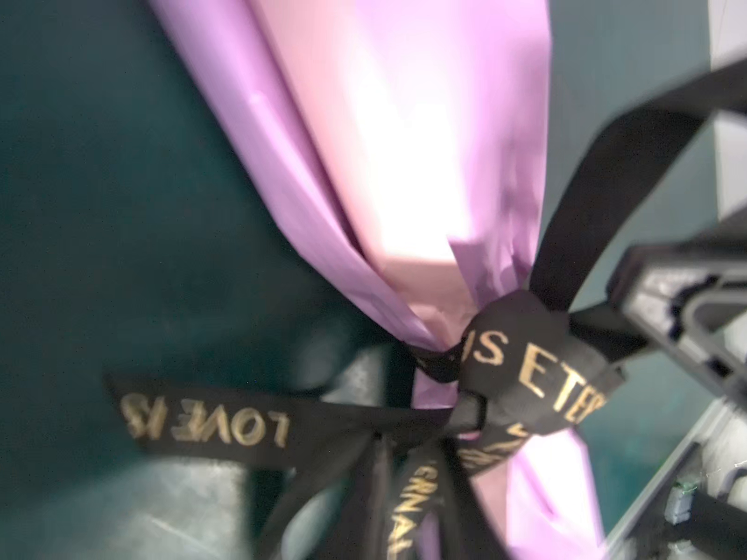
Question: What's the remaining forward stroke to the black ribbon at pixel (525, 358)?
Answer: About 0.6 cm, forward only.

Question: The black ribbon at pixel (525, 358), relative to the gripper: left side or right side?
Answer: Right!

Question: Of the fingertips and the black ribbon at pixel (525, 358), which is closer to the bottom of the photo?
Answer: The fingertips are nearer the bottom of the photo than the black ribbon at pixel (525, 358).

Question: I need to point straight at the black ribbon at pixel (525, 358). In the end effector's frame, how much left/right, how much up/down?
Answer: The gripper should go 3.3 cm right and 2.9 cm up.

